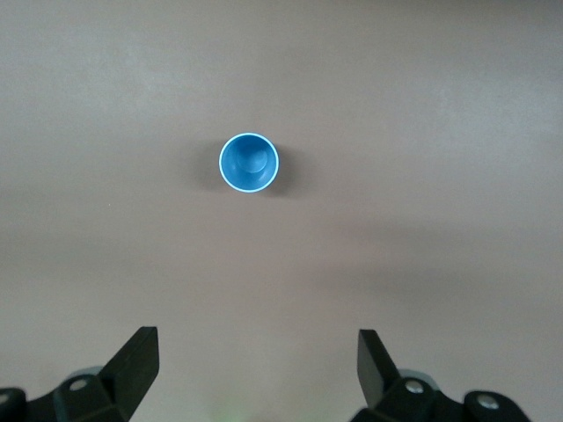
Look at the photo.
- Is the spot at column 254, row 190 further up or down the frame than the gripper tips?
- In the frame, the spot at column 254, row 190 appears further up.
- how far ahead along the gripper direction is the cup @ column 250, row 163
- Around 0.400 m to go.
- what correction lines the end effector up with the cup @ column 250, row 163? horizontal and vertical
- The offset is 0.039 m to the left and 0.094 m up.
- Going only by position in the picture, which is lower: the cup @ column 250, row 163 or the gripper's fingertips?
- In the picture, the gripper's fingertips appear lower than the cup @ column 250, row 163.
